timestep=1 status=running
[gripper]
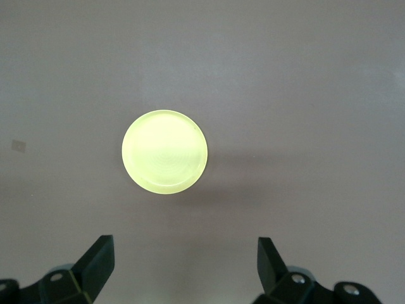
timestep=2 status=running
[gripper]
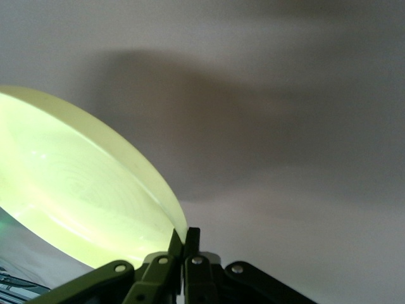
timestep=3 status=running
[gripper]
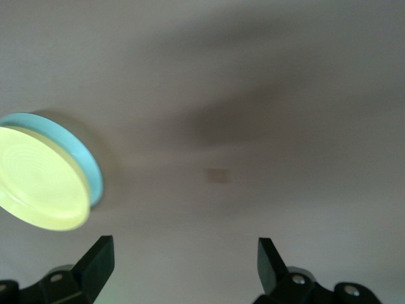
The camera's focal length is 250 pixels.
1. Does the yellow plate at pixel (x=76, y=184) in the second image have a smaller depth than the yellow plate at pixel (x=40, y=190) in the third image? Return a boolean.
True
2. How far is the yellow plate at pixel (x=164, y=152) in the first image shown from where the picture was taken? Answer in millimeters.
Approx. 547 mm
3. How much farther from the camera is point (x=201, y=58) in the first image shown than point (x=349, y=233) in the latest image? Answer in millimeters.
190 mm
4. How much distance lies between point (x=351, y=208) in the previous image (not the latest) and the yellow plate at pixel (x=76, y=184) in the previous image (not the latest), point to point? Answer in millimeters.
Approx. 254 mm
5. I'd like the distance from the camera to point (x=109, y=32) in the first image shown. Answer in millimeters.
Approx. 508 mm
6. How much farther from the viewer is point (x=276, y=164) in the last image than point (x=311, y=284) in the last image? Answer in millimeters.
Approx. 197 mm
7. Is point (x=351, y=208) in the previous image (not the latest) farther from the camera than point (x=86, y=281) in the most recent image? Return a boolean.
True
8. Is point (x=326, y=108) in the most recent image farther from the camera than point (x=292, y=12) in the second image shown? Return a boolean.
True
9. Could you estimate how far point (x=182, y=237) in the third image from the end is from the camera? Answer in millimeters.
Approx. 583 mm
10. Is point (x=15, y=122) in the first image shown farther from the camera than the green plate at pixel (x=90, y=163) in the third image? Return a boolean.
True
